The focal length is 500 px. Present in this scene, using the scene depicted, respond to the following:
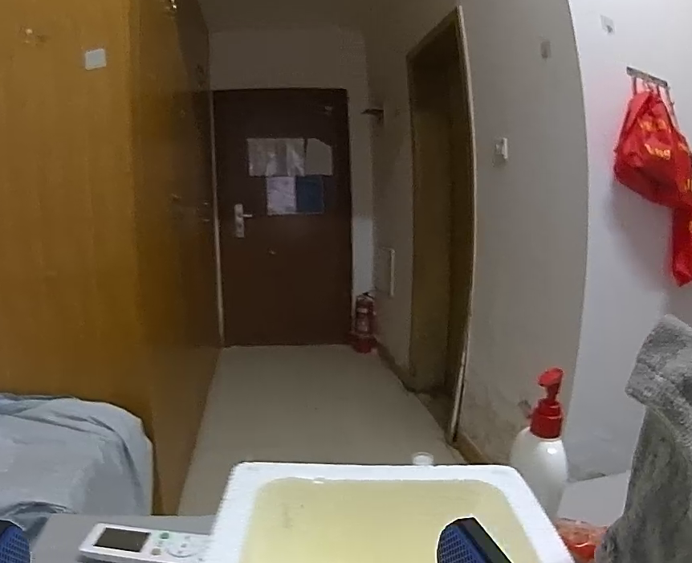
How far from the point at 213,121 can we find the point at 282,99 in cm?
56.4

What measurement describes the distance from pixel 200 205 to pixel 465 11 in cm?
183.6

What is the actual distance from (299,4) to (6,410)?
3.201 meters

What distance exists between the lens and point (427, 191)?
283.4cm

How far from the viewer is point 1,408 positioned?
1154 millimetres

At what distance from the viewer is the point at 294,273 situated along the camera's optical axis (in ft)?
12.793

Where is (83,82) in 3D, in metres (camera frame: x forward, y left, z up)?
(1.152, 0.672, 0.587)

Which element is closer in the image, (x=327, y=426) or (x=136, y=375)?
(x=136, y=375)

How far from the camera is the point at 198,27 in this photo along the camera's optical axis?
2851 mm

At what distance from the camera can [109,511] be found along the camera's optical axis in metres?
1.007

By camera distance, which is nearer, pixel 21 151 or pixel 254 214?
pixel 21 151

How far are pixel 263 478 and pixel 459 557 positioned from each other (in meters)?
0.194

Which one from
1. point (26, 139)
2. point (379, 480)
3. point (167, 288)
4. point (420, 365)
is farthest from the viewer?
point (420, 365)

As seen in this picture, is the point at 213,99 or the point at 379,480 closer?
the point at 379,480

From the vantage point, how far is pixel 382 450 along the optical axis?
2.224 metres

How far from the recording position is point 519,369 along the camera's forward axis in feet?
5.746

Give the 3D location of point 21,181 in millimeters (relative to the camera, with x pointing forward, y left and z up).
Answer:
(1150, 874, 325)

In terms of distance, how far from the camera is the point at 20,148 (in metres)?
1.137

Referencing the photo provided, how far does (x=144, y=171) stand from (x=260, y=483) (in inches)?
51.53

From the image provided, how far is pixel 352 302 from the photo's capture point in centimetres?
400.8

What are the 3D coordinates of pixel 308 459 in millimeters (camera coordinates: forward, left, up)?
(2094, 152, -787)

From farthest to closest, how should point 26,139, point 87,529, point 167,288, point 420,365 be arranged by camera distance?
point 420,365
point 167,288
point 26,139
point 87,529

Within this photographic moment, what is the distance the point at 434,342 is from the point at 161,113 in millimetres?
2007
